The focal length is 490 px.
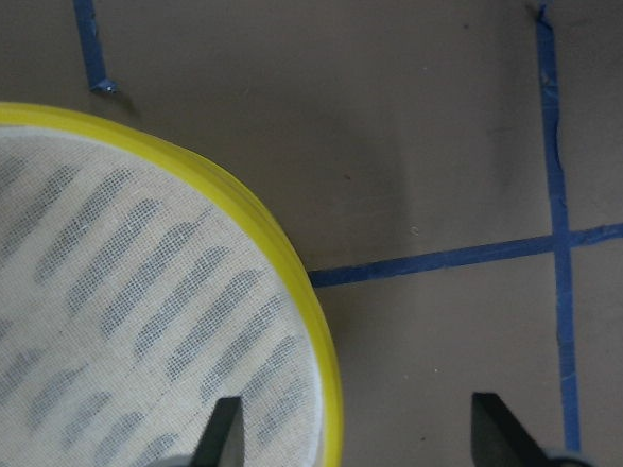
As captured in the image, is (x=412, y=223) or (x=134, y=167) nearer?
(x=134, y=167)

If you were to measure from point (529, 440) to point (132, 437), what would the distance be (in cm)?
15.4

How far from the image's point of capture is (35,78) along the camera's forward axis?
264mm

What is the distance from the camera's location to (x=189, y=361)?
0.653 feet

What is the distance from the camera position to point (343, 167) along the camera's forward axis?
0.902 feet

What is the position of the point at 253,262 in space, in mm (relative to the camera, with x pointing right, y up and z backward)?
(-23, -12, -195)

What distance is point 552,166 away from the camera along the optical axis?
10.96 inches

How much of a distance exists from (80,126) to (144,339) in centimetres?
8.5

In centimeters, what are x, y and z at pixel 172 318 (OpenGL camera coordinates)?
(-5.5, -3.4, -19.7)

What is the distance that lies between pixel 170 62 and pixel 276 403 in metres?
0.183

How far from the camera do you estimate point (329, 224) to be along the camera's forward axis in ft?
0.916

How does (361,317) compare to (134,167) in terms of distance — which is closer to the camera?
(134,167)

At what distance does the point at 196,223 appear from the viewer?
192mm

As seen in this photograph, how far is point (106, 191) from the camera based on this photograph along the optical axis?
7.36 inches

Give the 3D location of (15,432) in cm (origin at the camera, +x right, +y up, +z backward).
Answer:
(-11.8, -8.0, -19.7)

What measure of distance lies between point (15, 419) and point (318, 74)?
214 mm

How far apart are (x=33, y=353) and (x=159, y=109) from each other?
0.455 ft

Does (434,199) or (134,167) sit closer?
(134,167)

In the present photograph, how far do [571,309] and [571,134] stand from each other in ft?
0.336

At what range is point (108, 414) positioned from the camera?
19.9 cm

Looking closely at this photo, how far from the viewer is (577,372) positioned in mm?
296
